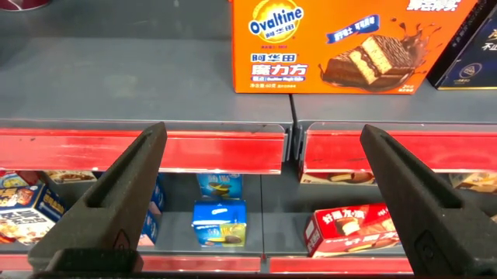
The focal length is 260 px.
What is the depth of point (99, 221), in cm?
7.1
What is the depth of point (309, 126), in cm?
22.6
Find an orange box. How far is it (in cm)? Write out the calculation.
Position in the image: (316, 46)
Opposite edges: (233, 46), (444, 46)
Apparent size = 444 - 233 = 211 px
Physical size ≈ 17.8 cm
Distance from the camera = focal length * physical size / apparent size = 260 * 17.8 / 211 = 21.9 cm
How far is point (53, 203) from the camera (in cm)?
48.7
